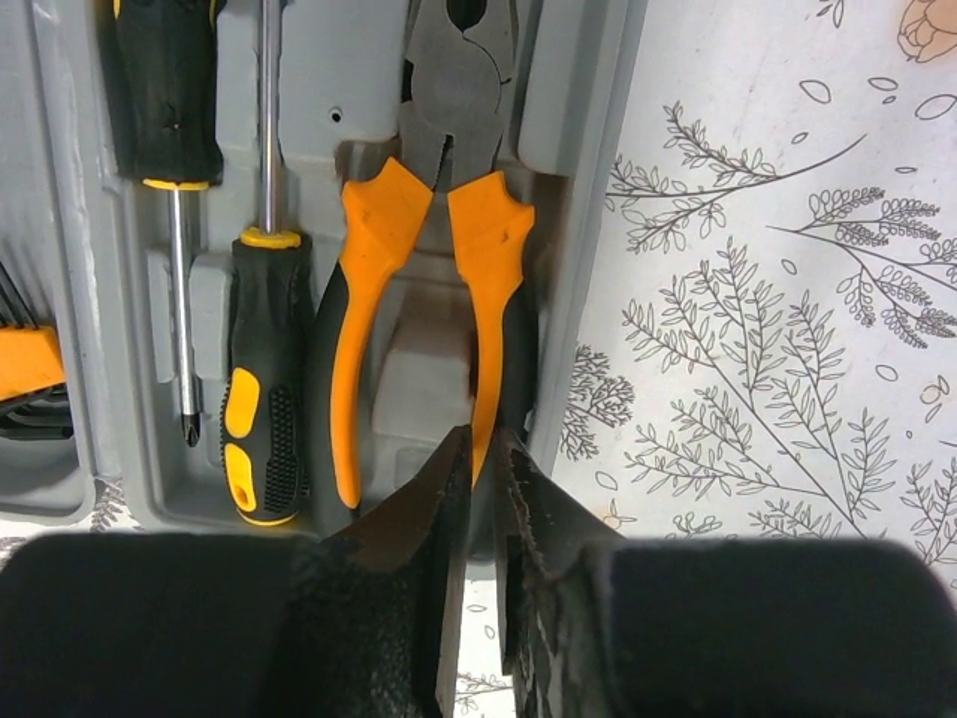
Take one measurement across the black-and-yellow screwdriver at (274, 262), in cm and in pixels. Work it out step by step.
Physical size ~ 1.8 cm
Endpoints: (234, 261), (309, 264)
Size in pixels = sqrt((309 - 234)**2 + (264 - 261)**2) = 75 px
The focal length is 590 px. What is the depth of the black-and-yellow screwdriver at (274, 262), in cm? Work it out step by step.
Distance = focal length * physical size / size in pixels = 590 * 1.8 / 75 = 14.2 cm
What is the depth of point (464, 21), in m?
0.13
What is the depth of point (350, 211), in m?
0.13
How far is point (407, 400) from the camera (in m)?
0.16
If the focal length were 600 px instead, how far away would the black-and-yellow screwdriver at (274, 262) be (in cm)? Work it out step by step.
Distance = focal length * physical size / size in pixels = 600 * 1.8 / 75 = 14.4 cm
